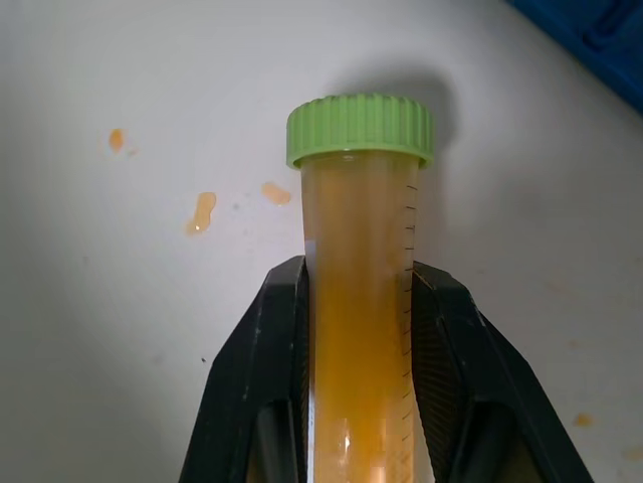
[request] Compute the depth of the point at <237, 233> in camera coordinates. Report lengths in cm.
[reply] 12.6
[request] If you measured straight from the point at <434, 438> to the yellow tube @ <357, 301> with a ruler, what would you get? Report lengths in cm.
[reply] 3.0
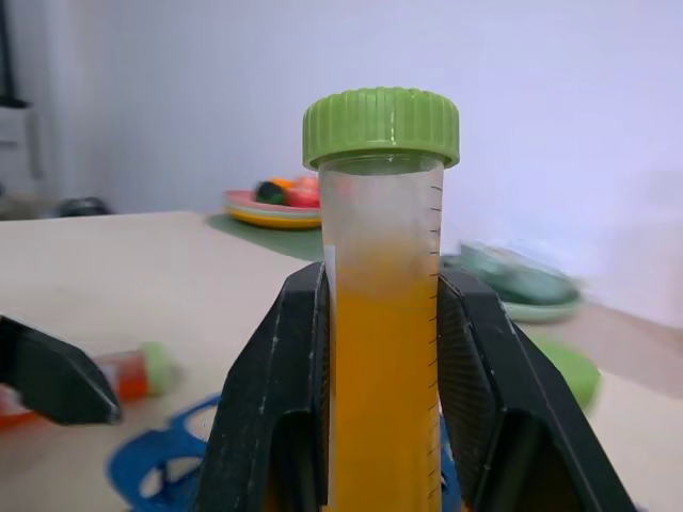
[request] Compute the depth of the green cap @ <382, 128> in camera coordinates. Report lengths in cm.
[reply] 7.4
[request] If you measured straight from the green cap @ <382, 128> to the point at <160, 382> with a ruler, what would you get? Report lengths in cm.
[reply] 24.9
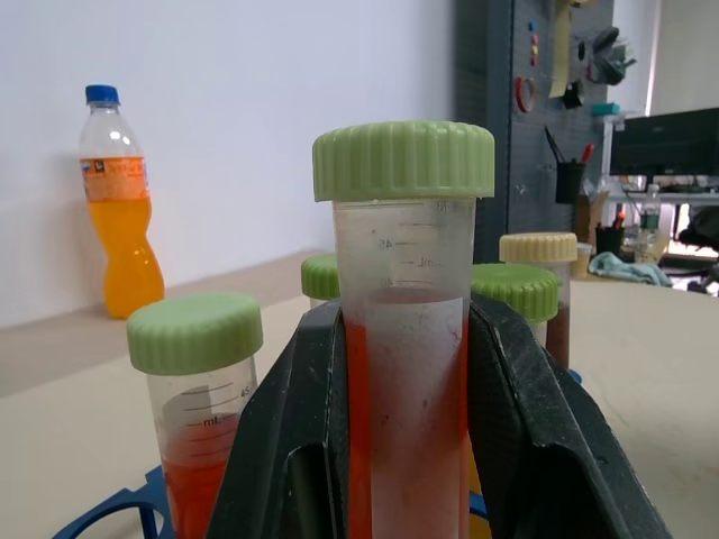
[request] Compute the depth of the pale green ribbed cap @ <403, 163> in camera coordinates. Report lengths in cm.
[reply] 7.1
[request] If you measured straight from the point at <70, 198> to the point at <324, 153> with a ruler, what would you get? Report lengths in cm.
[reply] 54.0
